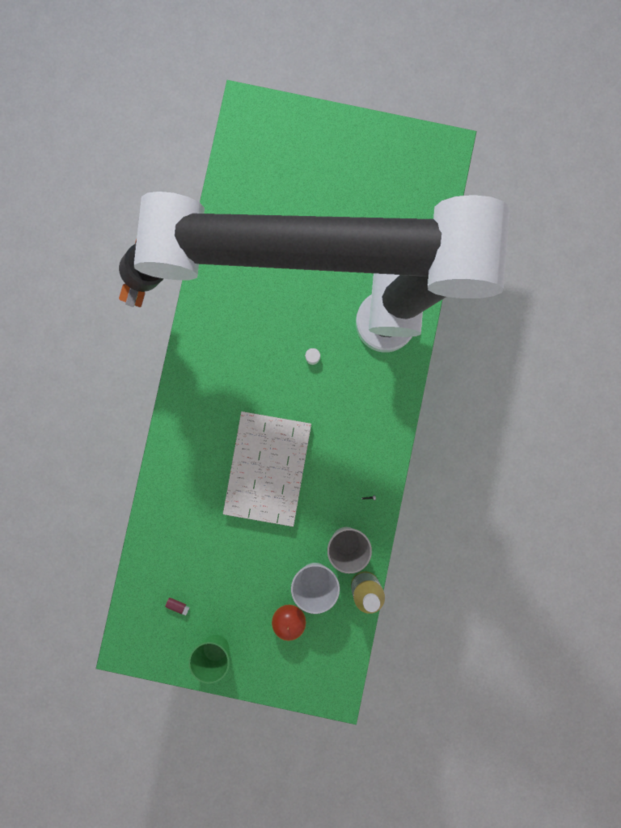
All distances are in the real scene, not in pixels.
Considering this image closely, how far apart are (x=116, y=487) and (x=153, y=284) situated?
3.443 feet

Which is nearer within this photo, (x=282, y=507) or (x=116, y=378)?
(x=282, y=507)

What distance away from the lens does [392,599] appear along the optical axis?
189.0cm

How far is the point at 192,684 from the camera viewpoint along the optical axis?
1.235 m

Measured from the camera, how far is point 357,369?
126.4 cm

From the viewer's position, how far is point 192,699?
6.156 feet

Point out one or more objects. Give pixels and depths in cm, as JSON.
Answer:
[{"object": "bottle", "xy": [367, 592], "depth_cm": 112.8}, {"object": "book", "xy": [267, 469], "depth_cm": 122.7}]

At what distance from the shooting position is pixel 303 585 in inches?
48.80

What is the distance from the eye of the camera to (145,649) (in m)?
1.238

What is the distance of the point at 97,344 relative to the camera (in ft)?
6.320

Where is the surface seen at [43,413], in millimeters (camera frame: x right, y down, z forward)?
(-839, -1, 1916)

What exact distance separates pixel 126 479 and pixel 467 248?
4.802ft

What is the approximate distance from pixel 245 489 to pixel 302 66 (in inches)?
58.10

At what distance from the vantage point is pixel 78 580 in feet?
6.210

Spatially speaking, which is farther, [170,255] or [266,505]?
[266,505]

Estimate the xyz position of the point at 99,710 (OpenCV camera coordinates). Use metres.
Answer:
(-0.650, 0.911, 1.875)

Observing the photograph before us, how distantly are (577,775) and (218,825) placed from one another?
3.631 feet

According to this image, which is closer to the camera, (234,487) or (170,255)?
(170,255)
